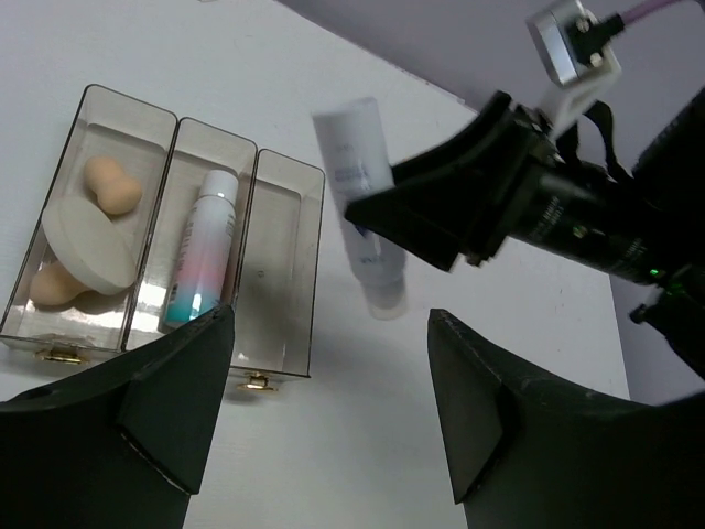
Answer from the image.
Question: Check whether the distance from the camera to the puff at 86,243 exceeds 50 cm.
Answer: no

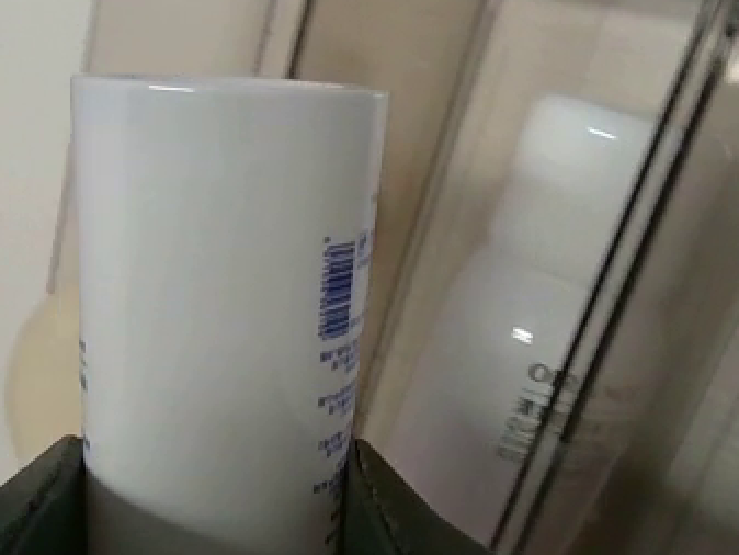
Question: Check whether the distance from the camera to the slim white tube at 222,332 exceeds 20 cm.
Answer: no

